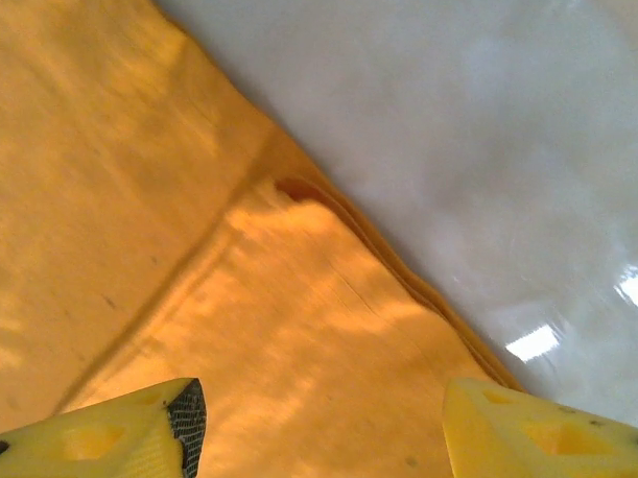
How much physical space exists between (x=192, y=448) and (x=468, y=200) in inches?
3.74

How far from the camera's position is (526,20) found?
100mm

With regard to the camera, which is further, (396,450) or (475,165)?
(396,450)

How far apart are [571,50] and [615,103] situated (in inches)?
0.68

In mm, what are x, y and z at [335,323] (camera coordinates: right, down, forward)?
(6, 29, 143)

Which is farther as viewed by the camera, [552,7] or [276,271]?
[276,271]

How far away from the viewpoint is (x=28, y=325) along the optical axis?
0.19 m

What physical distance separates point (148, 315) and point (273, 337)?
0.05 meters

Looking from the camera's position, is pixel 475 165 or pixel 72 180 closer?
pixel 475 165

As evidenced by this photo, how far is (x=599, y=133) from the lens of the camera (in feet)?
0.34

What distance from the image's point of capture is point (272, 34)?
116 mm

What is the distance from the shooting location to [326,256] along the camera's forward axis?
135 millimetres

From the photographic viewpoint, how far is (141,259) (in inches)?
6.13

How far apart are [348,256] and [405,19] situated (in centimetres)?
6.9

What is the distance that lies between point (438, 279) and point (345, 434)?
7.5 cm

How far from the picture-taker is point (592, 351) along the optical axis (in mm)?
125

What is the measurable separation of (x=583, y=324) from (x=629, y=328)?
12mm

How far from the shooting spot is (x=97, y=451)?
69 millimetres

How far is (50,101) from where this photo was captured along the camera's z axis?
142mm

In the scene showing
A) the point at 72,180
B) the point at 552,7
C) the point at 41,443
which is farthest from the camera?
the point at 72,180

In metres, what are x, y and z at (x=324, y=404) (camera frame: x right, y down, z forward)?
(0.002, 0.064, 0.157)

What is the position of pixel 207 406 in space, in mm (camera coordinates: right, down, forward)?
(-48, 71, 173)

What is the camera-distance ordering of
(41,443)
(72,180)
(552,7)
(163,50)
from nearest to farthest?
1. (41,443)
2. (552,7)
3. (163,50)
4. (72,180)
